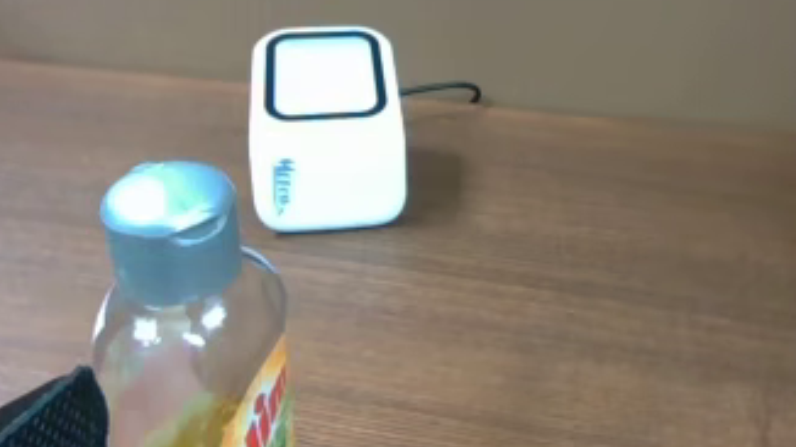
left/right distance from the fingertips to the white scanner at pixel column 330, row 155
In mm, please.
Estimate: 92 mm to the left.
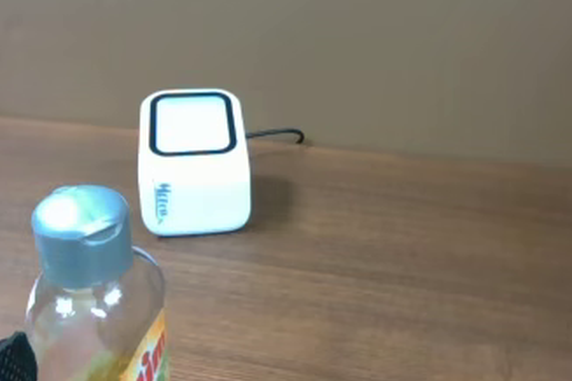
left/right distance from the fingertips to the white scanner at pixel column 196, row 189
In mm, please.
Estimate: 92 mm to the left.
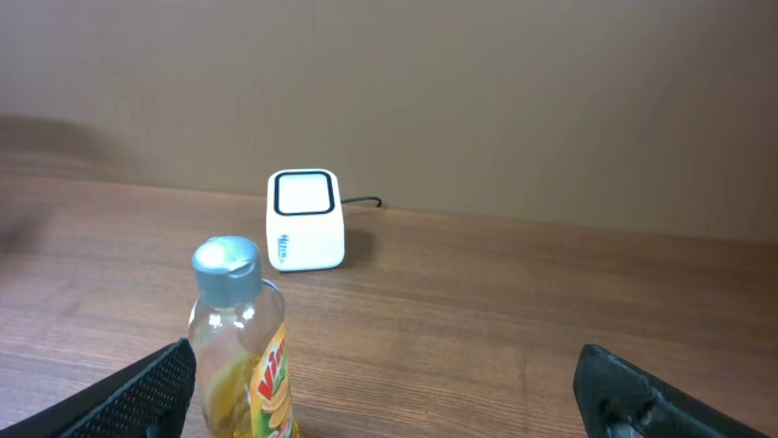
left/right distance from the fingertips to the white scanner at pixel column 306, row 231
In mm, please.
Estimate: 92 mm to the left.
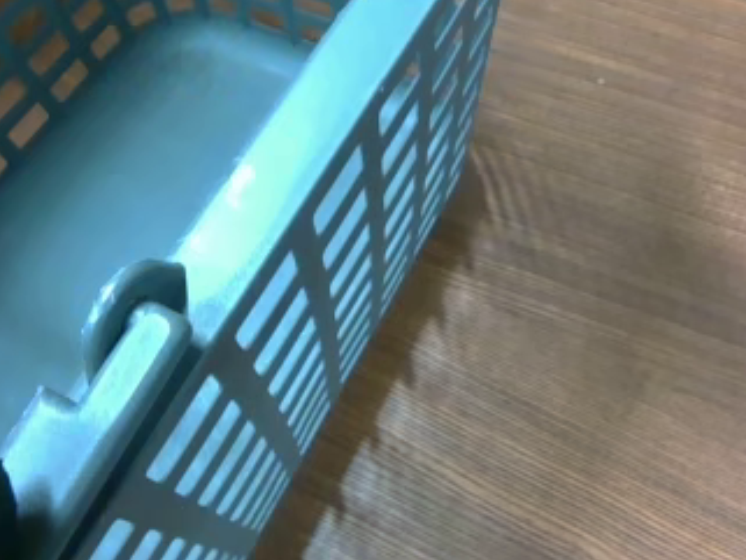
left/right distance from the fingertips to the basket at pixel column 40, row 3
In mm, please.
Estimate: 202 mm to the left.
